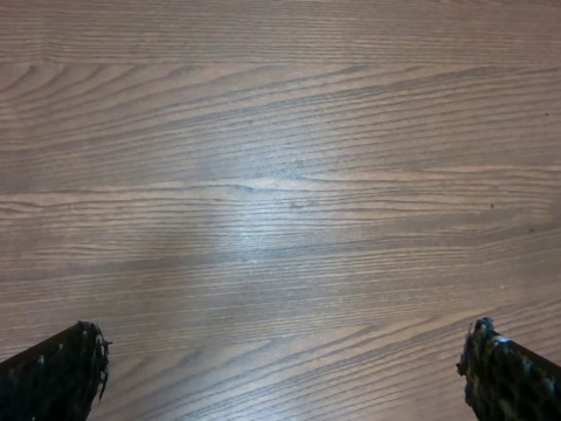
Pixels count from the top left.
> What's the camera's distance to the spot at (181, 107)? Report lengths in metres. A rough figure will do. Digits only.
0.38
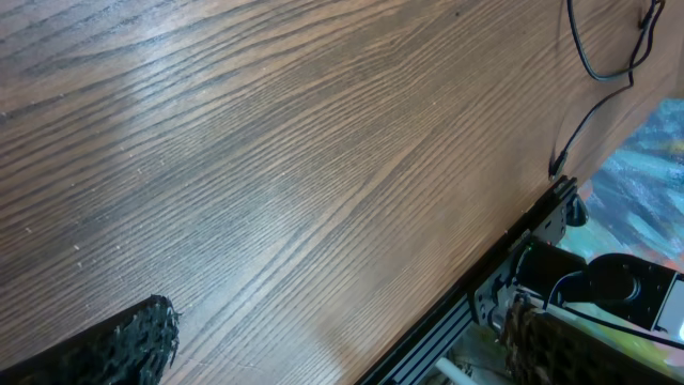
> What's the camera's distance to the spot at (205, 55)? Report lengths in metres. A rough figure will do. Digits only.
0.20
